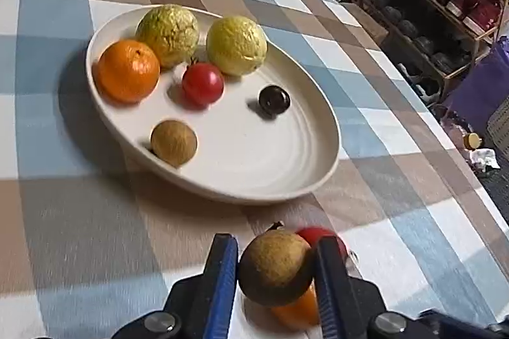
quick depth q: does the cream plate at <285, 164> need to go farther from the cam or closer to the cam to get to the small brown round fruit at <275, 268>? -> Closer.
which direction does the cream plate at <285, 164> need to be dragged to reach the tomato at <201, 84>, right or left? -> Left.
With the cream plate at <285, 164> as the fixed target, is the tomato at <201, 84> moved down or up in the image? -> Down.
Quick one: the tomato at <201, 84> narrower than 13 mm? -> No.
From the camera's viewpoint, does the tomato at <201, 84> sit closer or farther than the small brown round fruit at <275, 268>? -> Farther.
